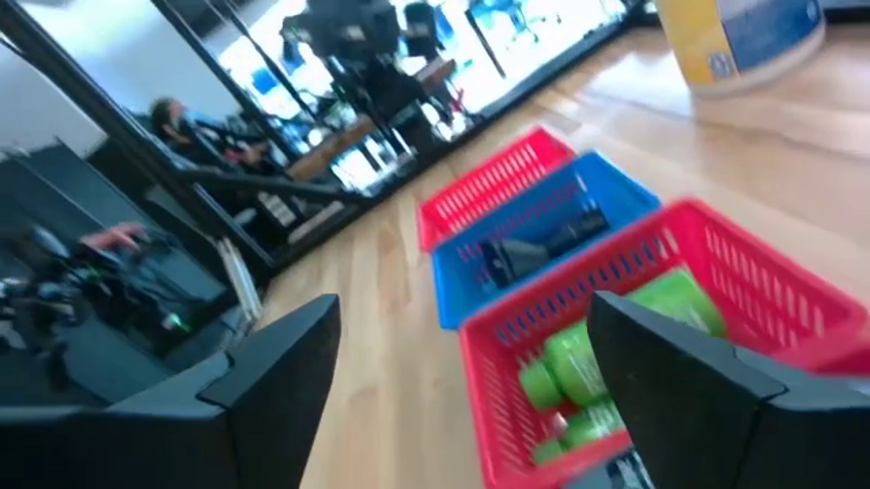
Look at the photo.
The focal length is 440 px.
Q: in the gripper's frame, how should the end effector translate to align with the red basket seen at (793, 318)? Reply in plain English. That's 0.144 meters to the right and 0.041 meters down.
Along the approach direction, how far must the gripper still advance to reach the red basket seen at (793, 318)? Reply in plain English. About 0.070 meters along the axis.
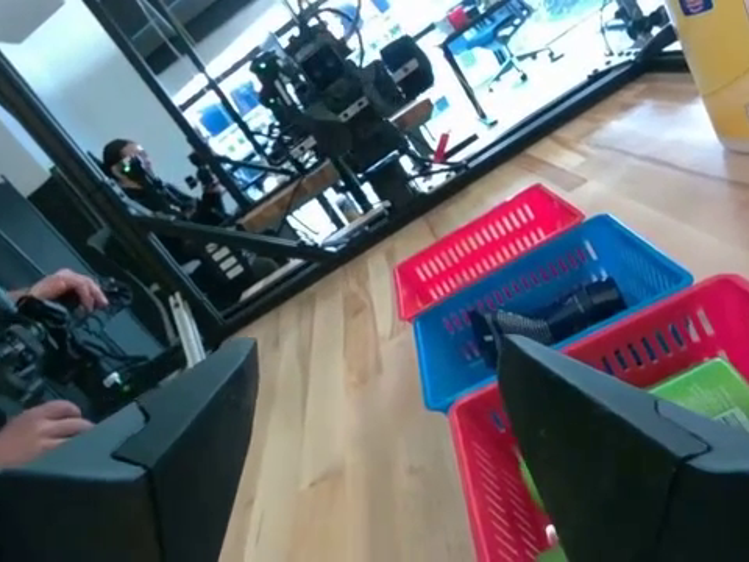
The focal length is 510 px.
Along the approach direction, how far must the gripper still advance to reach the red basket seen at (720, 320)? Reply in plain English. About 0.125 meters along the axis.
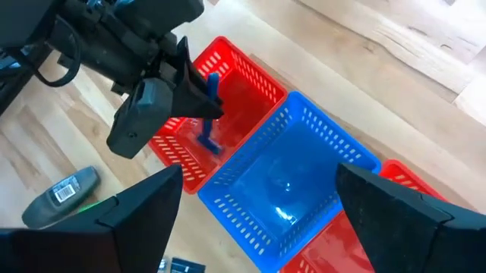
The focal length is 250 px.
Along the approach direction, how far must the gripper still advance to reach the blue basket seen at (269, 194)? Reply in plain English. About 0.162 meters along the axis.
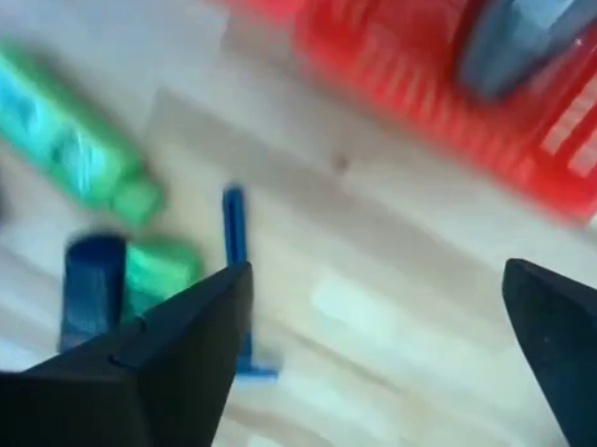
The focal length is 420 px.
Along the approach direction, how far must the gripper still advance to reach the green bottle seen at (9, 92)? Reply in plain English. About 0.090 meters along the axis.
